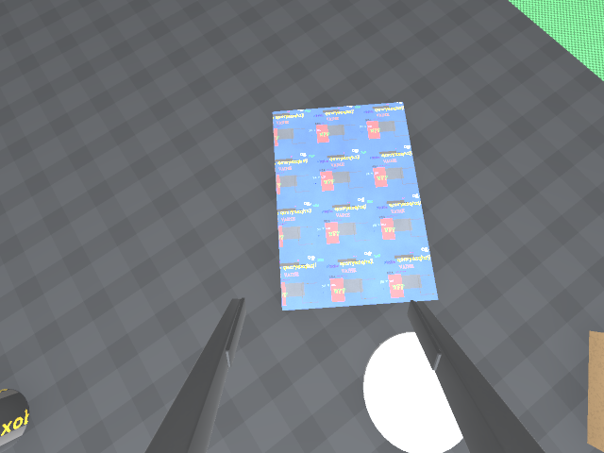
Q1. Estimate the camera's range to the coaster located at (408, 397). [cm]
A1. 25.2cm

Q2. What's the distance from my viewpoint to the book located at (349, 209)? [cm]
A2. 28.4cm

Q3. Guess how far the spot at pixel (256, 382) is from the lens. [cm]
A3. 26.1cm

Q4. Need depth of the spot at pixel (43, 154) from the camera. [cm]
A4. 32.4cm

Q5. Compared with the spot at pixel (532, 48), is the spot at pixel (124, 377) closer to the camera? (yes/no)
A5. yes

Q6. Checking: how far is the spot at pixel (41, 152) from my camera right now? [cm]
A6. 32.5cm

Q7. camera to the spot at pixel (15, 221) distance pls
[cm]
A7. 30.5cm

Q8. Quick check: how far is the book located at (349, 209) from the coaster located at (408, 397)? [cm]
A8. 18.7cm

